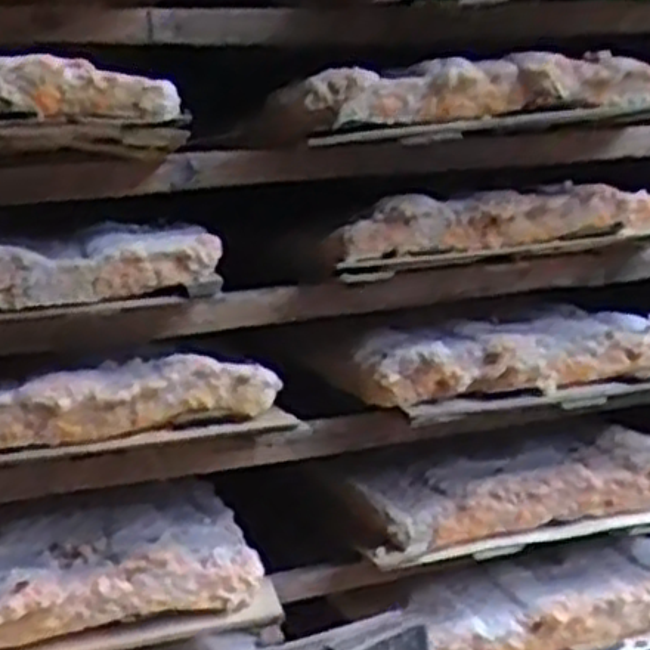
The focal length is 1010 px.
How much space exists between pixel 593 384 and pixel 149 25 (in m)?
0.319

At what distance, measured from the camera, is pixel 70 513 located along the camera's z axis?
0.580 m

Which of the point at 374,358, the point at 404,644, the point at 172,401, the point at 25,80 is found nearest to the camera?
the point at 404,644

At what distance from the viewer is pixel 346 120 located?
0.517 meters

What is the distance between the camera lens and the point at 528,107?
1.816 feet

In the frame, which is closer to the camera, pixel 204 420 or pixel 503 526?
pixel 204 420

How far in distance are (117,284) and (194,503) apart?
182mm

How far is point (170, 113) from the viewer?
467 millimetres

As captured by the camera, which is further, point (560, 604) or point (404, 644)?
point (560, 604)

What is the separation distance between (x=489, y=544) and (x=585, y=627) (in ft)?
0.260

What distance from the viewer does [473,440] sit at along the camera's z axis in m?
0.663

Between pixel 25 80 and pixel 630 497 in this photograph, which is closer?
pixel 25 80

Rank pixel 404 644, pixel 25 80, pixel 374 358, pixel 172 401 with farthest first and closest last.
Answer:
1. pixel 374 358
2. pixel 172 401
3. pixel 25 80
4. pixel 404 644

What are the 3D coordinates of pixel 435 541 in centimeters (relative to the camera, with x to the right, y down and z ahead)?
(6.2, 12.2, 57.3)

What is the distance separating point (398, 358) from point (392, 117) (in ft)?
0.429

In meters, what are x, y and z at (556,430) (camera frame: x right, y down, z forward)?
(0.151, 0.069, 0.665)

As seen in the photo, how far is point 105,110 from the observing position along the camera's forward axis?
0.458m

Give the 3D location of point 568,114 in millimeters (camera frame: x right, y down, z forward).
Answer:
(136, -118, 561)

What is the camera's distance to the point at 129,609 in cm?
50.3

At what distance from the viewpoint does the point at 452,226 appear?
1.861 ft

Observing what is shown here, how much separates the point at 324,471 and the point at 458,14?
29.7 cm

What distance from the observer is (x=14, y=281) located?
0.476 meters

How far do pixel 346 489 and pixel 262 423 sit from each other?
0.449 feet
